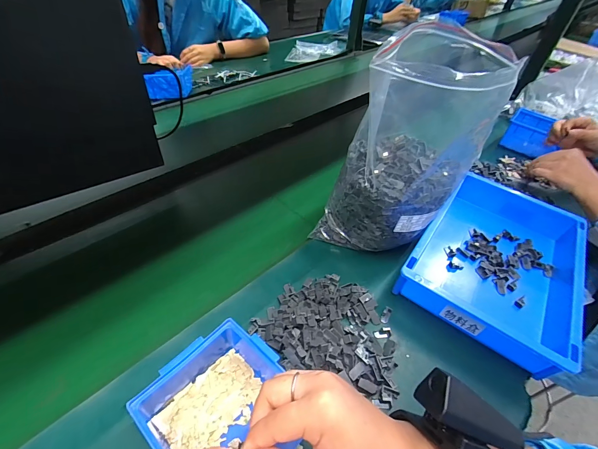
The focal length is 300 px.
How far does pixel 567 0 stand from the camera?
32.28 inches

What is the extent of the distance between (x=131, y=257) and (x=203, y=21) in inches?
42.95

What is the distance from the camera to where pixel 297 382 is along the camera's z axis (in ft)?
0.726

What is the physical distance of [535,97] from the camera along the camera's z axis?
2.925 feet

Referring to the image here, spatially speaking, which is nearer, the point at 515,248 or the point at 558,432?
the point at 515,248

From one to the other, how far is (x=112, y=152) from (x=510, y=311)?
0.697m

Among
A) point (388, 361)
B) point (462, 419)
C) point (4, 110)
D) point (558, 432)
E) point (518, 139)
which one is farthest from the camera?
point (558, 432)

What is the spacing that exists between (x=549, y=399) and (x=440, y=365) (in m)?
1.071

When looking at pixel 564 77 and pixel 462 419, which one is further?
pixel 564 77

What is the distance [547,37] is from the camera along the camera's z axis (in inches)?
34.29

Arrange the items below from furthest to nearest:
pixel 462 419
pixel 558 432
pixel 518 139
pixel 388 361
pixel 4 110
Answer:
1. pixel 558 432
2. pixel 518 139
3. pixel 4 110
4. pixel 388 361
5. pixel 462 419

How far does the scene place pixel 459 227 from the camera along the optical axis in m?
0.551

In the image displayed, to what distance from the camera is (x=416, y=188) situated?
0.418 metres

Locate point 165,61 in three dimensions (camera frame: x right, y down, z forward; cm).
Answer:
(-45.8, -56.0, 103.5)

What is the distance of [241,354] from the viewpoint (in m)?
0.366

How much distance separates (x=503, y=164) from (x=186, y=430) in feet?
2.712

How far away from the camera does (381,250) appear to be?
48.8cm

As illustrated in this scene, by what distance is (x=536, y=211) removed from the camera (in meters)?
0.540

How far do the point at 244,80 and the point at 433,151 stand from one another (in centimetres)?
81.6

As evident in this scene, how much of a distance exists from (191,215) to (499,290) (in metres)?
0.592

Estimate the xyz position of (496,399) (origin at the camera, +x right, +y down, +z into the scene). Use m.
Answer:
(0.245, 0.217, 0.374)

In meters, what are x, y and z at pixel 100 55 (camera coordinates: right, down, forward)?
(-0.294, -0.250, 0.446)
